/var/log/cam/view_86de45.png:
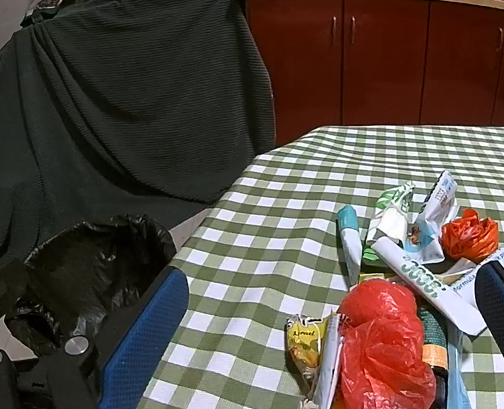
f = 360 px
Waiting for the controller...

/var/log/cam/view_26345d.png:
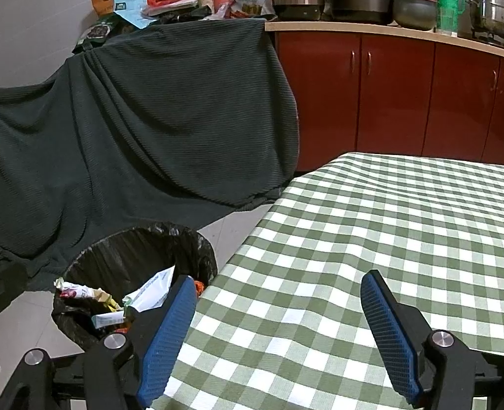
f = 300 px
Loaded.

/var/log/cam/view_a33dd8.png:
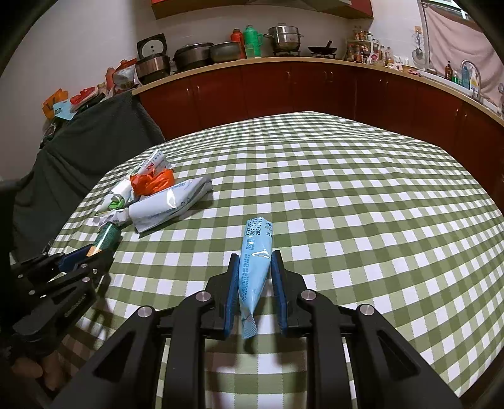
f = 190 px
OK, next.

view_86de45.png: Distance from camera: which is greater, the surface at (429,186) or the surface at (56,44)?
The surface at (56,44) is the farther one.
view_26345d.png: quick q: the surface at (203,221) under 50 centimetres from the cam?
no
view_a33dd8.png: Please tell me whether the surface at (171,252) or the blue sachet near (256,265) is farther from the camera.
the surface at (171,252)
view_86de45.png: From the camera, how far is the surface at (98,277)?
About 44.8 centimetres.
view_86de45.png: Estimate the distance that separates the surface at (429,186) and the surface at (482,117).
Around 130.4 centimetres.
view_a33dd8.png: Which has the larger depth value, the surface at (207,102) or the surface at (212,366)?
I'd go with the surface at (207,102).
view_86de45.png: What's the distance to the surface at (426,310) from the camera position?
18.5 centimetres.
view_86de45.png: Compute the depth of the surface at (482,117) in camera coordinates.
127.2 centimetres from the camera.
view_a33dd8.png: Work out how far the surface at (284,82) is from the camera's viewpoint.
116.6 centimetres or so.
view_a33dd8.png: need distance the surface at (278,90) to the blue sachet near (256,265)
Somewhere around 142.8 centimetres.
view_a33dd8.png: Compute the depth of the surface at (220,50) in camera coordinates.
94.4 centimetres.
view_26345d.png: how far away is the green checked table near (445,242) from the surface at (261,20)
Estimated: 112.0 centimetres.
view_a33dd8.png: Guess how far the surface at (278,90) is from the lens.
Roughly 120.0 centimetres from the viewpoint.
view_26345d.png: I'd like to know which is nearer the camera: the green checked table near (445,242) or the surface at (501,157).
The green checked table near (445,242) is nearer.
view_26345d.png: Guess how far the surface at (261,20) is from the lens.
Its depth is about 105.0 centimetres.
